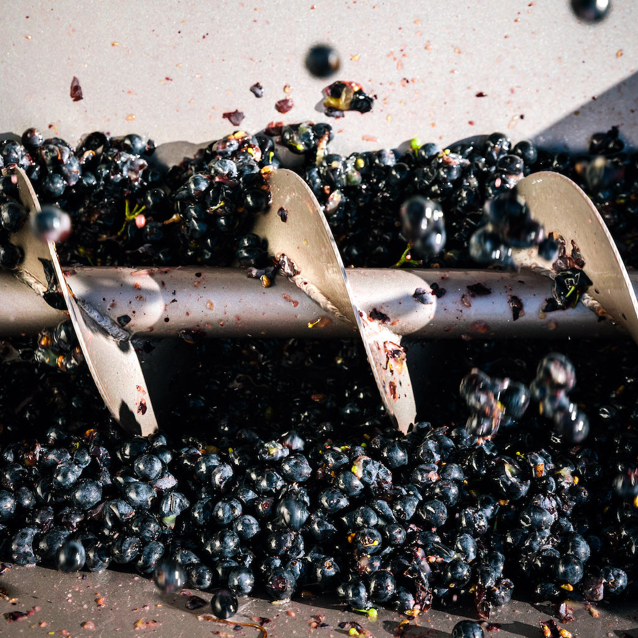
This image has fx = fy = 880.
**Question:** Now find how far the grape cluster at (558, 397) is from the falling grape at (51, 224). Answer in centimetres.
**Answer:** 20.9 centimeters.

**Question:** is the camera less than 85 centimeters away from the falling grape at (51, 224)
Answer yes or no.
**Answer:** Yes.

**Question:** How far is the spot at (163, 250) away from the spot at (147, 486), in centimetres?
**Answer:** 11.0 centimeters.

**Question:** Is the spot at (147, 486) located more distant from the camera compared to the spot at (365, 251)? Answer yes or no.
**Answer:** No.

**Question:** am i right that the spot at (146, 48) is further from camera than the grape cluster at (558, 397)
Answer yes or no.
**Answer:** Yes.

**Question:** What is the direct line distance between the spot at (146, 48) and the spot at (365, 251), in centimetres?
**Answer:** 14.2 centimeters.

